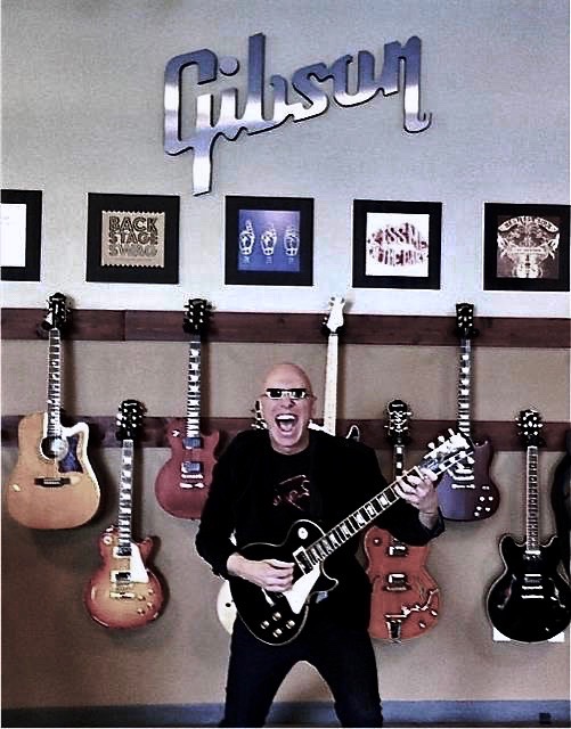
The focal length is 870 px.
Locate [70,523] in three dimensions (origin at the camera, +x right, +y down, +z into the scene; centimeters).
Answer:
(-78, 58, 314)

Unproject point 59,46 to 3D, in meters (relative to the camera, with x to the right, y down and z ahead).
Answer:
(-0.85, -1.20, 3.25)

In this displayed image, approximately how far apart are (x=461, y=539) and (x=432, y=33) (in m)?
1.94

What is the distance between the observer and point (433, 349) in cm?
332

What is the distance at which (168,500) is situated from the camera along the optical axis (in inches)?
124

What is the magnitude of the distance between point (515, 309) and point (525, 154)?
0.60m

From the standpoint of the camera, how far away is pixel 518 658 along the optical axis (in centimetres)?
332

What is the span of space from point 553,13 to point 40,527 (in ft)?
9.08

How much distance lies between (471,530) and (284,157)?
1589 mm

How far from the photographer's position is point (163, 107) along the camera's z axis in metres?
3.26

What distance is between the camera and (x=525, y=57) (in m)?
3.36

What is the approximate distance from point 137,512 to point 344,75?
1828 mm

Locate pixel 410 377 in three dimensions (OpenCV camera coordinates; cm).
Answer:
(48, 5, 331)

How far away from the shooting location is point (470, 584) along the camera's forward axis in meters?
3.30

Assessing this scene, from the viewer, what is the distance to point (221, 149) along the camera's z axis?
3.28 metres

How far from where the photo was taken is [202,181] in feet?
10.7

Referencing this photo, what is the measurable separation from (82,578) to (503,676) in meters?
1.64

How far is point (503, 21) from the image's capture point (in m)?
3.35
